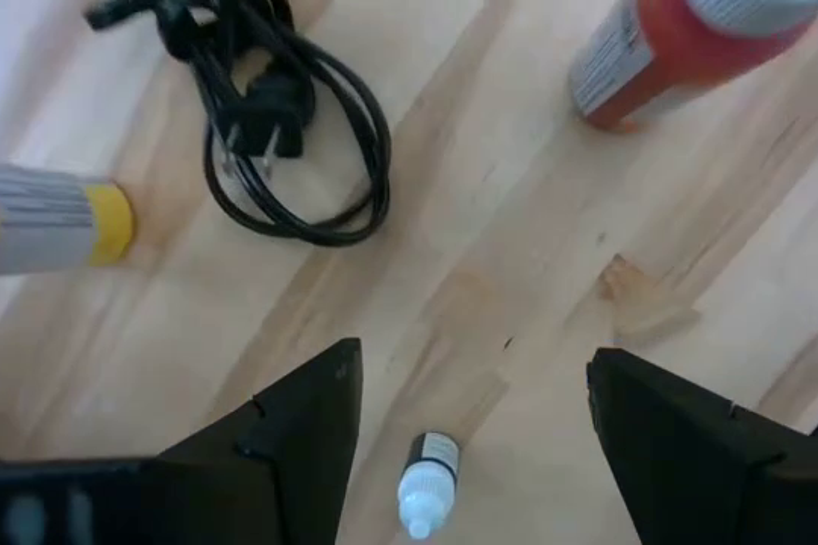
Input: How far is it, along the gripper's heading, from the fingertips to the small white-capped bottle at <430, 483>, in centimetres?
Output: 3.7 centimetres
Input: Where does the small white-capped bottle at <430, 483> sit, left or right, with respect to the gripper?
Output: Left
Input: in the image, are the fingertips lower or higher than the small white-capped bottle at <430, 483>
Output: Higher
